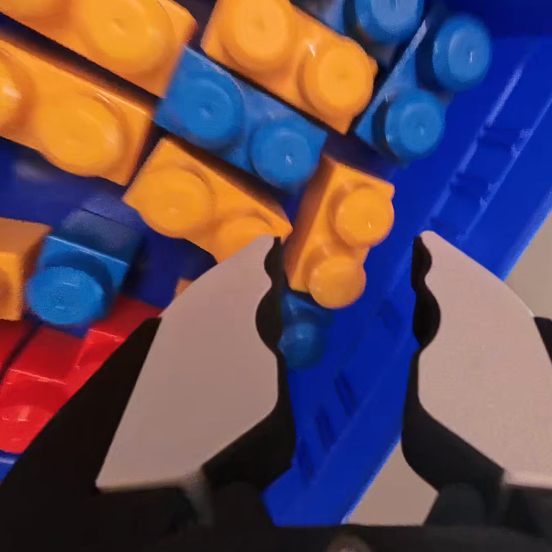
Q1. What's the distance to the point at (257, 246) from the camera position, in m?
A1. 0.120 meters

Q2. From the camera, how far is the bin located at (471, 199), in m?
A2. 0.167 meters

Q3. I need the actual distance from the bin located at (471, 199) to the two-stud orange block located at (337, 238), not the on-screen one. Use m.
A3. 0.060 meters

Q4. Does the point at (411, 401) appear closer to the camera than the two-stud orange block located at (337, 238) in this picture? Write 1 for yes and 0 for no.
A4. 1

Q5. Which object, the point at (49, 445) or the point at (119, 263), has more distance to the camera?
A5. the point at (119, 263)

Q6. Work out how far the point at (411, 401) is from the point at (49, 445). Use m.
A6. 0.059 meters

